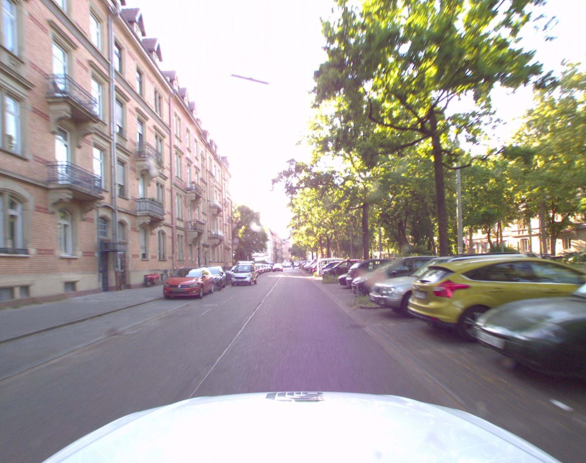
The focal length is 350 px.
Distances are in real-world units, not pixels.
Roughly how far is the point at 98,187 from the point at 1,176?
181 inches

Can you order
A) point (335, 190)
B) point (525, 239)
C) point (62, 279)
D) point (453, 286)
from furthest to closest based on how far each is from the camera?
1. point (525, 239)
2. point (335, 190)
3. point (62, 279)
4. point (453, 286)

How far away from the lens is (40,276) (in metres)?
13.5

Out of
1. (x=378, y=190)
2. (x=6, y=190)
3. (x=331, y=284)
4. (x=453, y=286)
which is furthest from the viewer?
(x=331, y=284)

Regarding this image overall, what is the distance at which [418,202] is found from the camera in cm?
3458

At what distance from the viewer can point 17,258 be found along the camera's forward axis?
12418 mm

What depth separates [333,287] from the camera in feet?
65.9

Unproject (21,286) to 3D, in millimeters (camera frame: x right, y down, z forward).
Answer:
(-9850, 1969, 12455)

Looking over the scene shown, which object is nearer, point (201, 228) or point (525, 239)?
point (201, 228)

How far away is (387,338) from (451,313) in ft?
4.10

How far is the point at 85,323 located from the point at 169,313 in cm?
261

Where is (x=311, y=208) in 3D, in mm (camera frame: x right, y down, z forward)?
(1873, -2168, 35427)

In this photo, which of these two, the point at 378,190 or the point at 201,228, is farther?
the point at 201,228

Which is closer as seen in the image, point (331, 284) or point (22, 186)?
point (22, 186)

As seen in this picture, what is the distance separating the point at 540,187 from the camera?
59.8ft

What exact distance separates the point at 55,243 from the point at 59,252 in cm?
47

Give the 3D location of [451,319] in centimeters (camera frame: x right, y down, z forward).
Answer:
(282, 155, 612)

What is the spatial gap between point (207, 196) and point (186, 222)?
941cm

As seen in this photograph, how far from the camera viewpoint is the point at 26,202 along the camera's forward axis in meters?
13.2

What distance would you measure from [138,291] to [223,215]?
32679 millimetres

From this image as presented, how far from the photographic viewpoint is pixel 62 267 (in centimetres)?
1487

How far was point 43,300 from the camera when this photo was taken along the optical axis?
1338 cm

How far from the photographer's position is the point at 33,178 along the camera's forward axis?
13.7 m
